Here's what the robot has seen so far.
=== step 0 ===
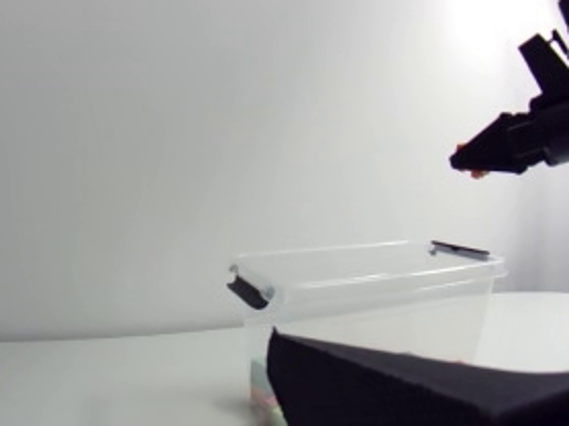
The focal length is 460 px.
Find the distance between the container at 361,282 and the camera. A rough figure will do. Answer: Approximately 39 cm.
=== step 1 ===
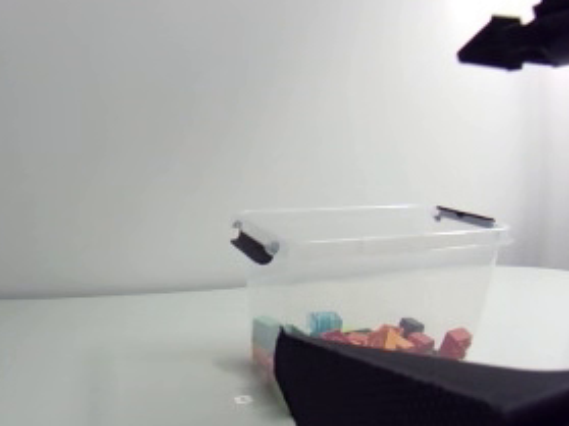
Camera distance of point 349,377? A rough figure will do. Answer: The camera is 8 cm from point 349,377.
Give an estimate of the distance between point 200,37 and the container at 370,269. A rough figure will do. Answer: That's roughly 54 cm.
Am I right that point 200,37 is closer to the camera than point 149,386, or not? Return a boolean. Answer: false
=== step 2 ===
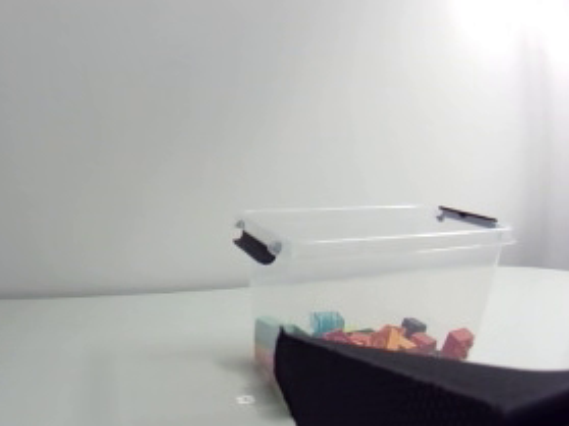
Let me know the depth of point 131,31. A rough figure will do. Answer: It's about 71 cm away.
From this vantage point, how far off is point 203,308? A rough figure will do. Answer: Estimated at 72 cm.
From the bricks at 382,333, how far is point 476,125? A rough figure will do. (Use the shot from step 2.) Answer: Best guess: 76 cm.
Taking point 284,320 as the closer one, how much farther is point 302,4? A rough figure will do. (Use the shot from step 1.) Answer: Roughly 41 cm farther from the camera.
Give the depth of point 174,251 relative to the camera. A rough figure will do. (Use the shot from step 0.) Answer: 78 cm.
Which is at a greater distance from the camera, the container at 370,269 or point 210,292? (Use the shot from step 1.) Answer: Point 210,292 sits farther back.
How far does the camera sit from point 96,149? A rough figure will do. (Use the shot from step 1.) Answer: 71 cm from the camera.
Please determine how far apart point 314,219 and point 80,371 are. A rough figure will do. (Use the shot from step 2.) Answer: Just about 33 cm.
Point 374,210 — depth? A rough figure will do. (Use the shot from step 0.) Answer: I'd say 94 cm.
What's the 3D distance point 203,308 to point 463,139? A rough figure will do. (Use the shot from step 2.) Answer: 70 cm or so.
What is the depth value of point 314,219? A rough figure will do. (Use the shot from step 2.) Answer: 56 cm or so.
